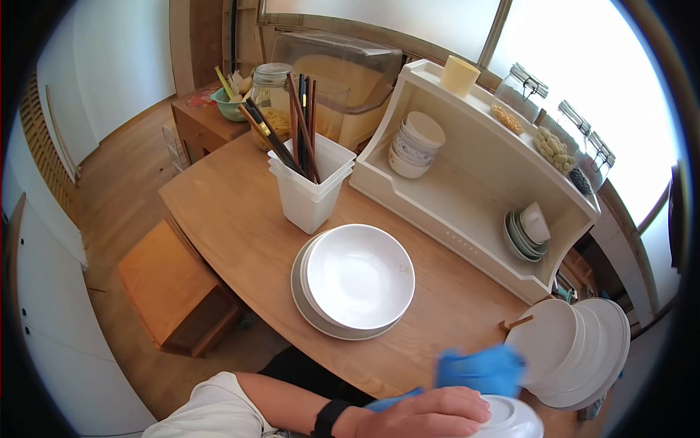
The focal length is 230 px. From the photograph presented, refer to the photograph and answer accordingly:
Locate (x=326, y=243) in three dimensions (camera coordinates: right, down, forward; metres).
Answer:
(-0.023, 0.035, 0.296)

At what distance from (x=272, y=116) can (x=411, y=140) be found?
336 millimetres

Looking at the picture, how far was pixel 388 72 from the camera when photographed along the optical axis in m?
0.465

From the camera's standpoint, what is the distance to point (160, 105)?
5.893 feet

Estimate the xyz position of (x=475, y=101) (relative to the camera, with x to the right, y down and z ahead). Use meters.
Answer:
(0.289, -0.253, 0.384)

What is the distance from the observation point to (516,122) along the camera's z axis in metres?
0.352

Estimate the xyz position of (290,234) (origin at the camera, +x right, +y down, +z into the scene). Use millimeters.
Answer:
(-101, 32, 415)

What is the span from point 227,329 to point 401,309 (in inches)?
33.51

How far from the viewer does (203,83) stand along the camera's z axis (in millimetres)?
1151

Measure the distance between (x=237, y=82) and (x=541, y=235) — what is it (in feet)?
3.644

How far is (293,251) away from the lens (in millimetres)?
395

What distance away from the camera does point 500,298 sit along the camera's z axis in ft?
1.277

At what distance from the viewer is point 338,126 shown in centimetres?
44.6

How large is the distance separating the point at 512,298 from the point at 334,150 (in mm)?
500

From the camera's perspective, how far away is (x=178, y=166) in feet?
3.942

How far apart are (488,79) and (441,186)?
334 millimetres

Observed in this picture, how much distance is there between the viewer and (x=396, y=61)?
45.7cm

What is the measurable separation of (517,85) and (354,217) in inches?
17.30
